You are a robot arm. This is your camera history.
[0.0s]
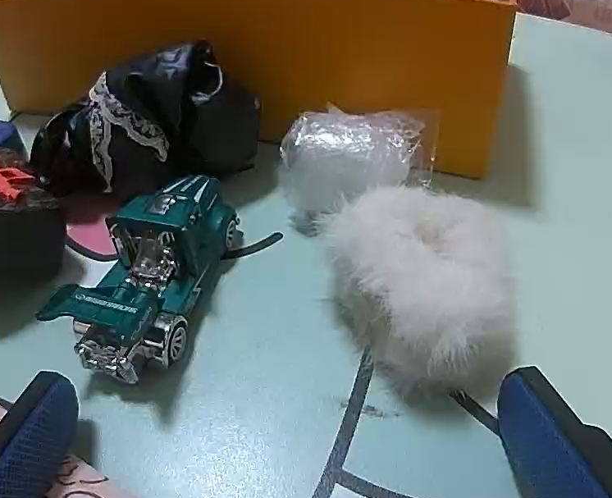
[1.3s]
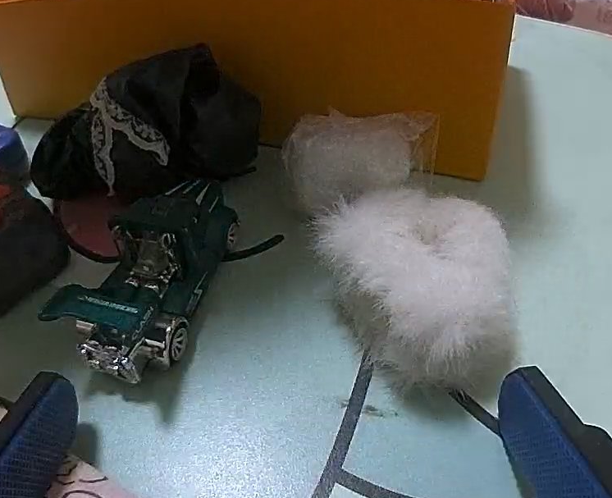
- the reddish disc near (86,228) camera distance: 18 centimetres
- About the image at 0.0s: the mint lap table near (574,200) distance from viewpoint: 17 centimetres
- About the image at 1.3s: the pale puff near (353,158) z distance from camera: 16 centimetres
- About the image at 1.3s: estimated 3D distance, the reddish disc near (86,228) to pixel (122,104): 5 centimetres
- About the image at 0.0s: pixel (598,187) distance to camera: 18 centimetres
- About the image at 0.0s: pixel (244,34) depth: 18 centimetres
